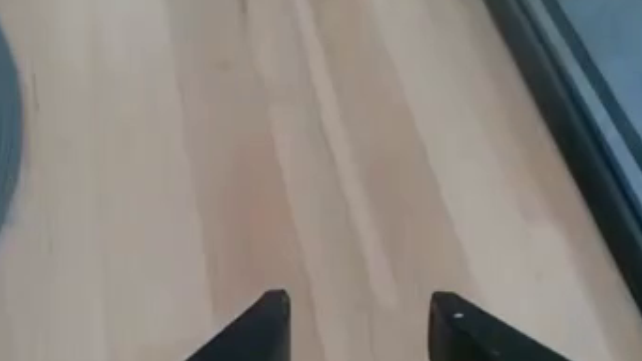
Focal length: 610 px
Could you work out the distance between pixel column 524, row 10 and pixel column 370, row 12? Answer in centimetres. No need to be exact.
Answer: 12
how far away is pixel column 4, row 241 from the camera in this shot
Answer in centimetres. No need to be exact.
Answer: 26
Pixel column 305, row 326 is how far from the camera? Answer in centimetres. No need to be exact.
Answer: 28
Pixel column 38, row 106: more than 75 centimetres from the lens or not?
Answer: no
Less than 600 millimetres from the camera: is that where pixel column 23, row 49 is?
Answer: yes
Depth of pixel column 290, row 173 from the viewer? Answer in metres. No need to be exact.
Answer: 0.33
